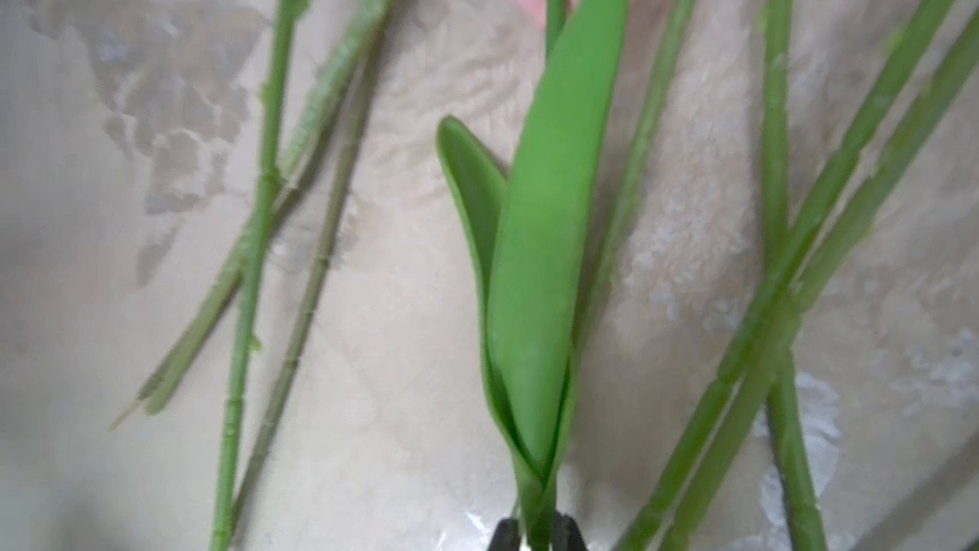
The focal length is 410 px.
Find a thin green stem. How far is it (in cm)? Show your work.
Position in the image: (362, 94)
Edge pixels: (249, 499), (381, 31)
Apparent size = √((381 - 249)² + (499 - 31)²) = 486 px
Real size ≈ 16.3 cm
Depth = focal length × real size / apparent size = 410 × 16.3 / 486 = 13.8 cm
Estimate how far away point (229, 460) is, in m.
0.141
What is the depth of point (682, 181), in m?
0.103
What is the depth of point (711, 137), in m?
0.101
